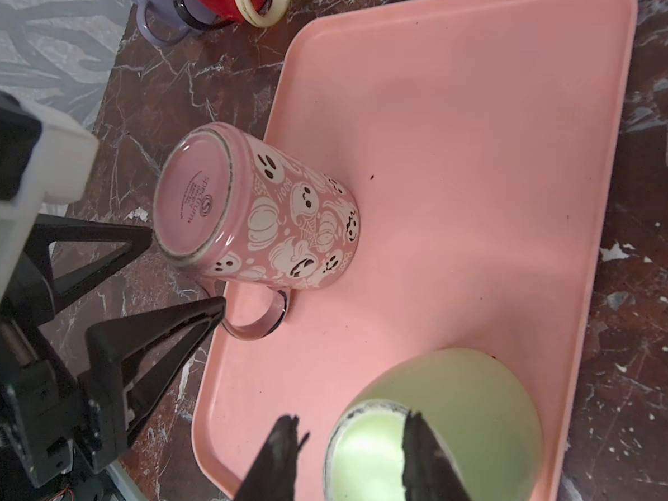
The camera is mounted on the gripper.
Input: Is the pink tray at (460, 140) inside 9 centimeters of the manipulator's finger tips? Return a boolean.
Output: false
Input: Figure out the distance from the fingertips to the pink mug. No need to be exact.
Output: about 14 centimeters
